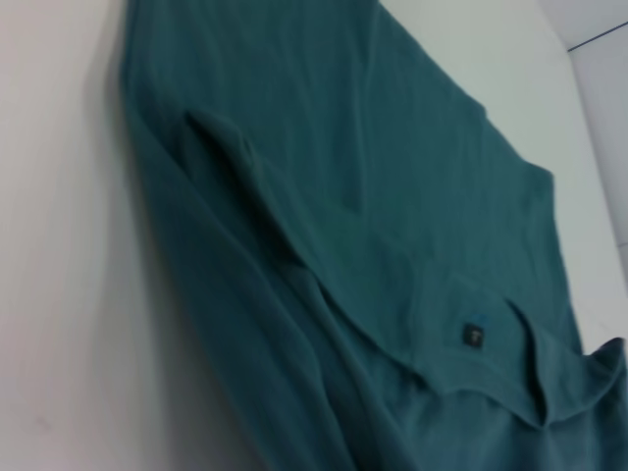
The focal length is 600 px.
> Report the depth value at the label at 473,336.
Around 40.1 centimeters.
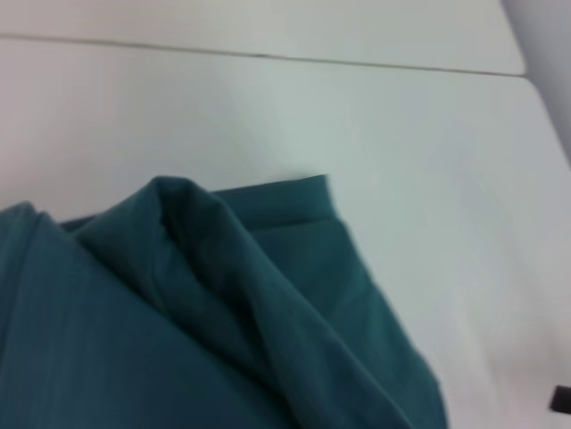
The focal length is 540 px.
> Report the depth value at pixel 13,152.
Around 31.8 centimeters.
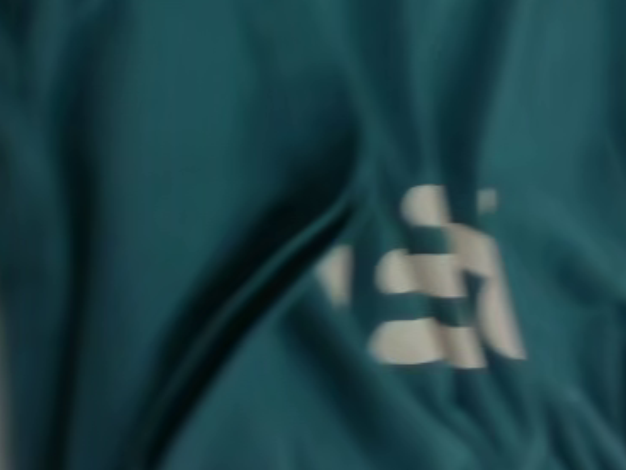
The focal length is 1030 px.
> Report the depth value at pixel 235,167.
Around 24.4 centimeters.
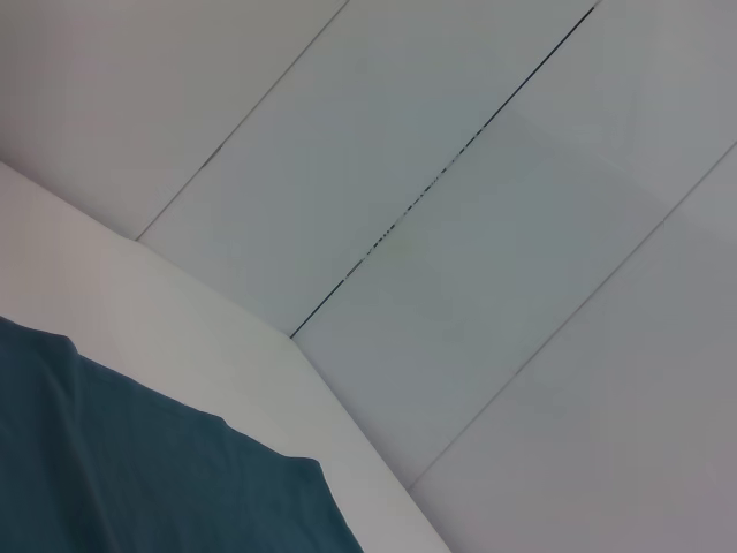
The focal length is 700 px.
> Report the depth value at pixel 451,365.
Around 111.9 centimeters.
